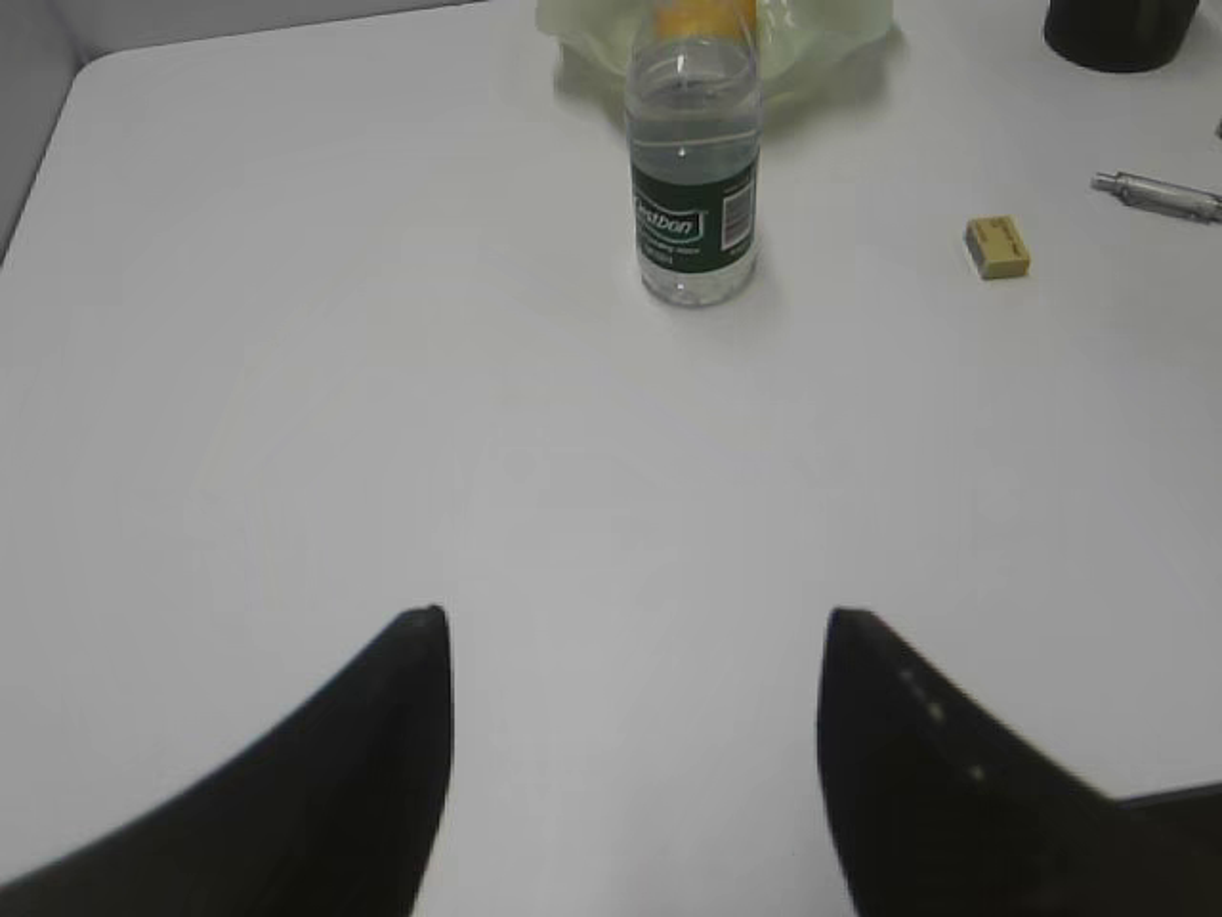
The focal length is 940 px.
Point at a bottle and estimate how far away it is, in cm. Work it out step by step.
Location: (694, 75)
Edges: (631, 152), (757, 152)
Span in pixels = 757 − 631 = 126 px
Actual span ≈ 5.4 cm
Distance from the camera = focal length × actual span / span in pixels = 940 × 5.4 / 126 = 40.3 cm
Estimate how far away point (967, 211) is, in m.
0.49
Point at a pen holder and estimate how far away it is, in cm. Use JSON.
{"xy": [1117, 37], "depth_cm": 54.0}
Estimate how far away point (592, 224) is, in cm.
50.7
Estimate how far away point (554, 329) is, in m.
0.46
